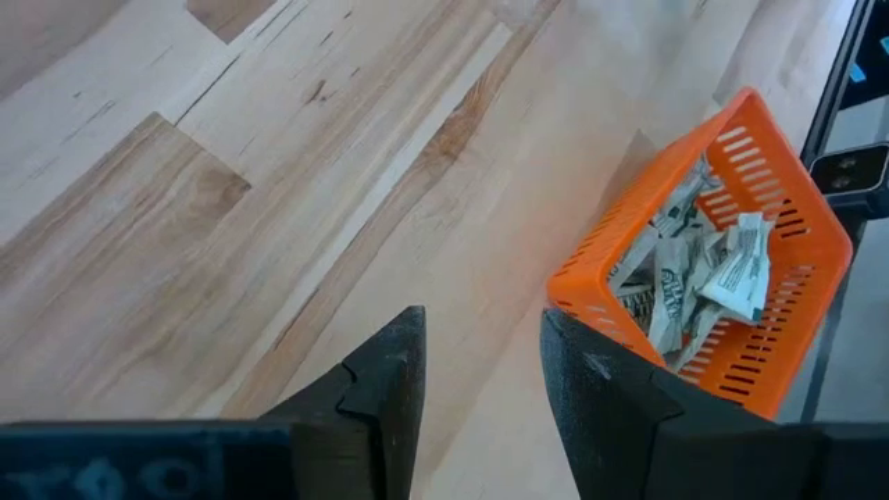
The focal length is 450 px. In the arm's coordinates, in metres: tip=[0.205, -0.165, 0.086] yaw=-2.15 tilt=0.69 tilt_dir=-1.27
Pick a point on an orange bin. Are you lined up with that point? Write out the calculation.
Orange bin: pixel (745, 365)
Going straight down, the gripper lands at: (371, 331)
Error right in the image ≈ 0.187 m
Error up in the image ≈ -0.019 m
Image right, in the arm's axes = (cos(yaw), sin(yaw)) = (cos(-2.15), sin(-2.15)) = (-0.547, -0.837)
Image up, in the arm's axes = (-sin(yaw), cos(yaw)) = (0.837, -0.547)
Move = error right × image right + error up × image up = 0.187 × (-0.547, -0.837) + (-0.019) × (0.837, -0.547) = (-0.118, -0.146) m
New position = tip + move = (0.205, -0.165) + (-0.118, -0.146) = (0.087, -0.311) m
Length of the move = √((-0.118)² + (-0.146)²) = 0.188 m
Lined up (within 0.02 m)? 0.188 ≥ 0.02, so no
